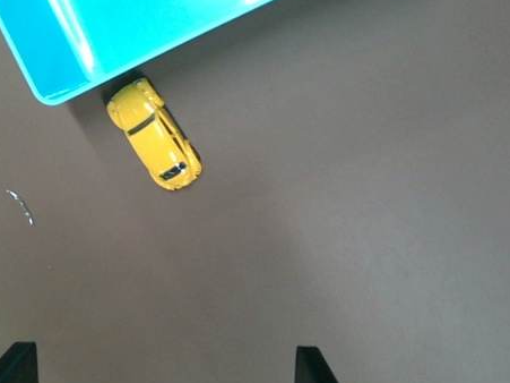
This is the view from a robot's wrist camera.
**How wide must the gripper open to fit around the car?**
Approximately 0.045 m

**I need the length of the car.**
Approximately 0.108 m

